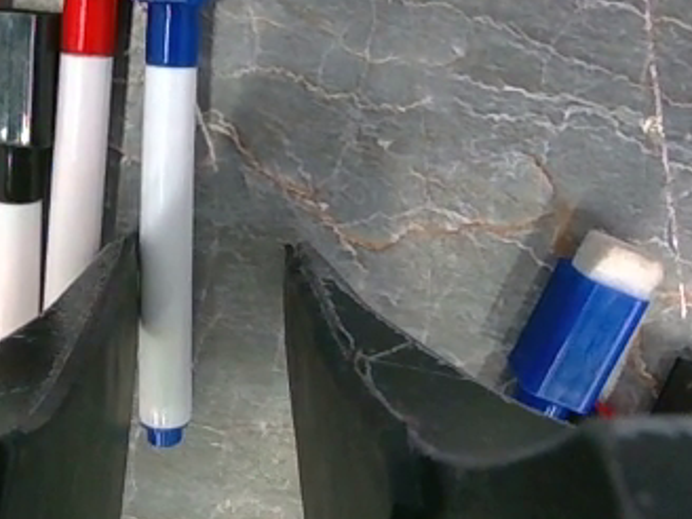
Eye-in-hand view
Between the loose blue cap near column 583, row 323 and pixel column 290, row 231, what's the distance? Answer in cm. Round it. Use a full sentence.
The estimated distance from pixel column 290, row 231 to the loose blue cap near column 583, row 323 is 5 centimetres.
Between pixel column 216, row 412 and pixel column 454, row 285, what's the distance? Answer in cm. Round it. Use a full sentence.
The estimated distance from pixel column 454, row 285 to pixel column 216, row 412 is 5 centimetres.
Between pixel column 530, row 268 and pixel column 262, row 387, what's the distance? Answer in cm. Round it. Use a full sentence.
The estimated distance from pixel column 262, row 387 to pixel column 530, row 268 is 5 centimetres.
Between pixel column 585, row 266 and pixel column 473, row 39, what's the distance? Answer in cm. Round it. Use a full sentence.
The estimated distance from pixel column 473, row 39 to pixel column 585, row 266 is 4 centimetres.
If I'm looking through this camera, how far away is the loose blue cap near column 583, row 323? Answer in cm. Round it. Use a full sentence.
From the viewpoint of this photo, the loose blue cap near column 583, row 323 is 15 centimetres away.
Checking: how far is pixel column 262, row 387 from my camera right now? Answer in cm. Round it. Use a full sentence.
The estimated depth of pixel column 262, row 387 from the camera is 16 centimetres.
